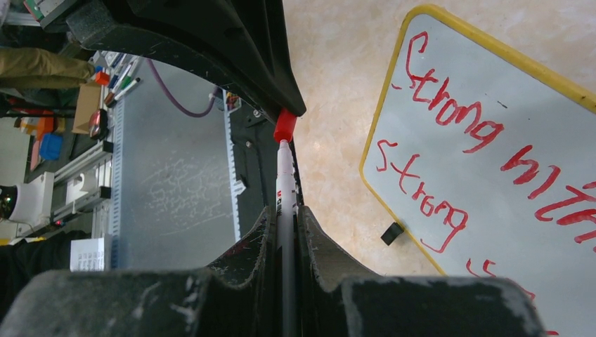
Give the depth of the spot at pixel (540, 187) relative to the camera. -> 187 millimeters
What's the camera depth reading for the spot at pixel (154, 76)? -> 701 millimeters
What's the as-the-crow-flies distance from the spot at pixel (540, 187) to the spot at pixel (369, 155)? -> 170 millimeters
